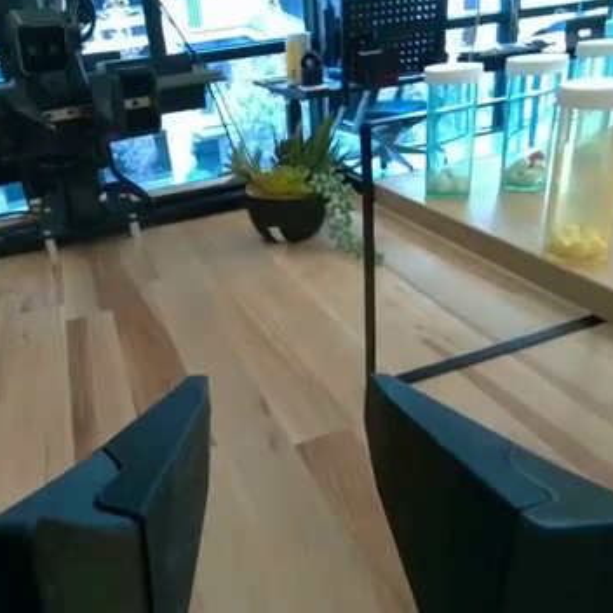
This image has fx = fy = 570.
offset to the white cap located at (x=589, y=93), gripper frame ... Right by 101 mm, up by 55 mm, forward by 97 mm.
